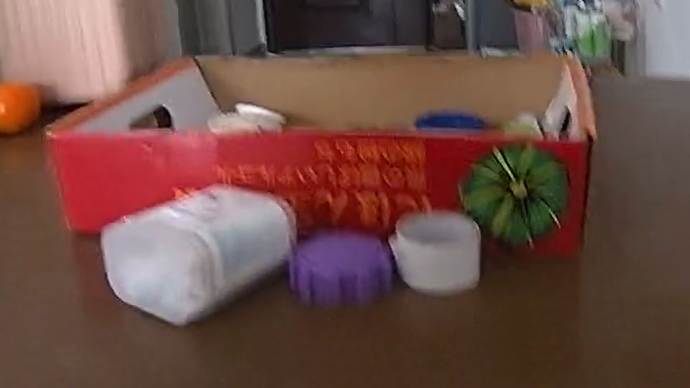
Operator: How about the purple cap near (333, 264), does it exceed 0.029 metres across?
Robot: yes
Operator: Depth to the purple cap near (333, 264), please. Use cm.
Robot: It's about 38.1 centimetres away.
